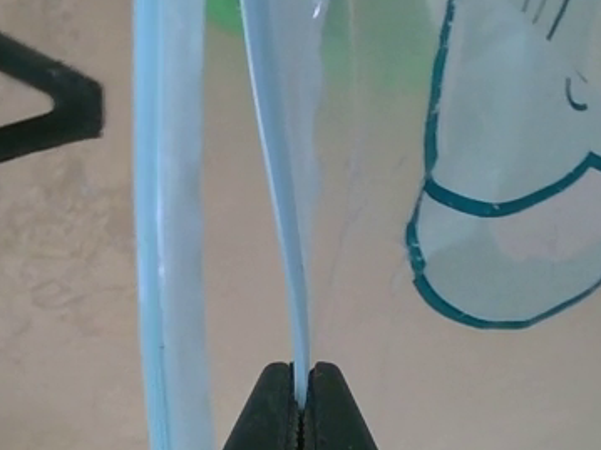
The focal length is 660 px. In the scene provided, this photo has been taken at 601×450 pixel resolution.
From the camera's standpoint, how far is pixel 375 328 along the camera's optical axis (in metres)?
0.326

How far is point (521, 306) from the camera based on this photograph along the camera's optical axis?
12.13 inches

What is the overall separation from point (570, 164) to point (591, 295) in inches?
2.33

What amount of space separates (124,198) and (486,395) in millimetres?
268

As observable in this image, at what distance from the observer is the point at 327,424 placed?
0.073m

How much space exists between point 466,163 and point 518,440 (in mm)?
127

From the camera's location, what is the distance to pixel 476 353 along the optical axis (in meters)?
0.314

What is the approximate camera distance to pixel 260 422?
0.242 ft

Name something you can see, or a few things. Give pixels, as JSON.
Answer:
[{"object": "zipper", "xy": [273, 112]}]

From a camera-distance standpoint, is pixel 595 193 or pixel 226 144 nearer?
pixel 595 193

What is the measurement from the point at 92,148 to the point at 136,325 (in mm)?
139

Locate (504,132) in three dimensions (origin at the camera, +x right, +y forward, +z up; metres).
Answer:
(0.092, 0.294, 0.042)

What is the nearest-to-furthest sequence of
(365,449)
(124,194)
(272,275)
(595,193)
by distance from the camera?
(365,449) → (595,193) → (272,275) → (124,194)

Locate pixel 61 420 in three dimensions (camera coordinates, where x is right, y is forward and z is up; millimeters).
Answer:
(-156, 436, -127)

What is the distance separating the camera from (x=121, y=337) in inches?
16.85

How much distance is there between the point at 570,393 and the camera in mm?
298

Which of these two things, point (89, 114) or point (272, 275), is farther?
point (272, 275)

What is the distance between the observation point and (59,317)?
45.7 cm
